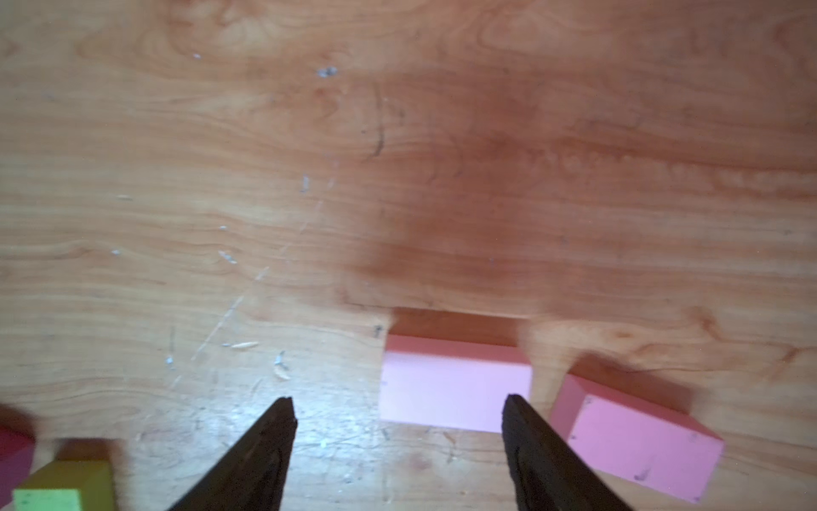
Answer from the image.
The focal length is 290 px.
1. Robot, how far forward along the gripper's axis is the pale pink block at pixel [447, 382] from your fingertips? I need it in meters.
About 0.02 m, forward only.
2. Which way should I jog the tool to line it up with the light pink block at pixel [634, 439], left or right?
The light pink block at pixel [634, 439]? right.
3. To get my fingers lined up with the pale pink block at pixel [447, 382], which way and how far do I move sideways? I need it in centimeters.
About 2 cm right, I think.
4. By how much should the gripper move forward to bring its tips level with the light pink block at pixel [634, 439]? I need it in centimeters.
The light pink block at pixel [634, 439]: 1 cm.
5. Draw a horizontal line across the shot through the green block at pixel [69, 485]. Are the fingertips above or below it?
In the shot, the fingertips are above the green block at pixel [69, 485].
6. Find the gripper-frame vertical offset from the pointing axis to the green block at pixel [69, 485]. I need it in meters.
It's 0.06 m down in the gripper's frame.
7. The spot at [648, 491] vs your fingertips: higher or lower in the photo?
In the photo, the spot at [648, 491] appears lower than the fingertips.
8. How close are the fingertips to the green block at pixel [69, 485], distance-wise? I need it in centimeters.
My estimate: 16 cm.
